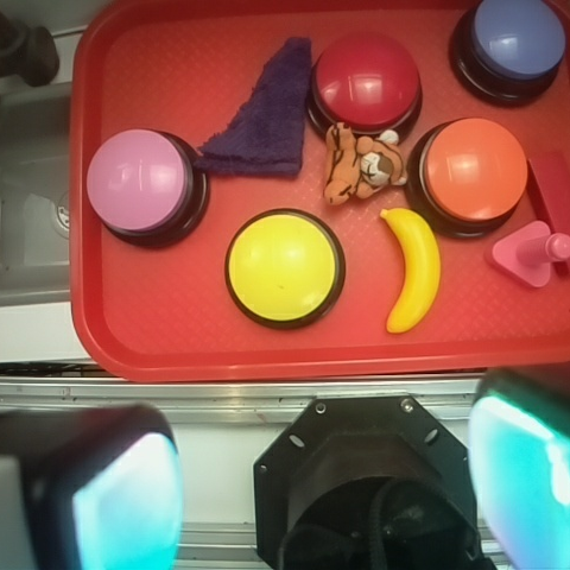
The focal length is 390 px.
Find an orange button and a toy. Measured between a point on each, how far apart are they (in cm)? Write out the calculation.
Orange button: at (476, 170), depth: about 25.9 cm
Toy: at (359, 165), depth: about 26.6 cm
Difference in the image plane: about 7.8 cm
Depth difference = 26.6 - 25.9 = 0.7 cm
Distance = sqrt(difference in the image plane^2 + depth difference^2) = sqrt(7.8^2 + 0.7^2) = 7.8 cm
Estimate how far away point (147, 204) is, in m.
0.262
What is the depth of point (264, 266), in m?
0.253
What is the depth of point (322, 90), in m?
0.263
